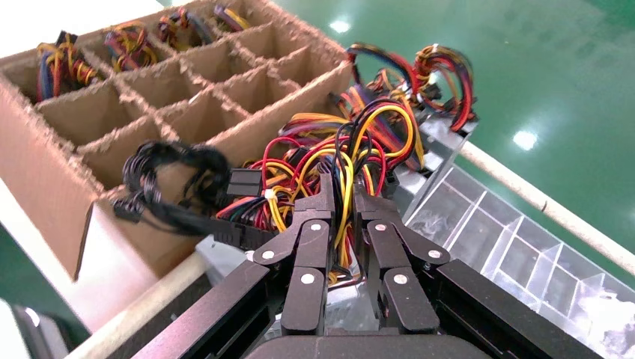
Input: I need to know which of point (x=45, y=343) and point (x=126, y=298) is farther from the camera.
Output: Point (x=45, y=343)
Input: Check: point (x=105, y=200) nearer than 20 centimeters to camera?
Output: No
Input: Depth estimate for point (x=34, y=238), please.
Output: Around 51 centimeters
